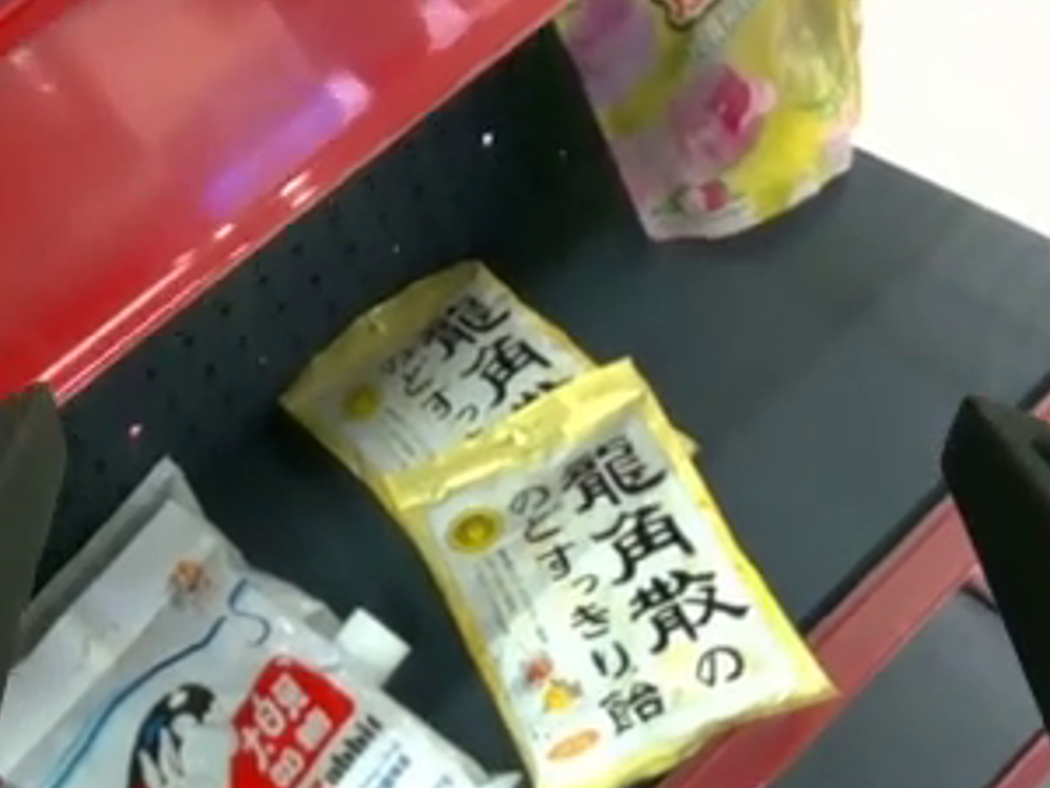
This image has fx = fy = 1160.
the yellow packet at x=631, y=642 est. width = 12 centimeters
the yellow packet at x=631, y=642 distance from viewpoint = 49 centimeters
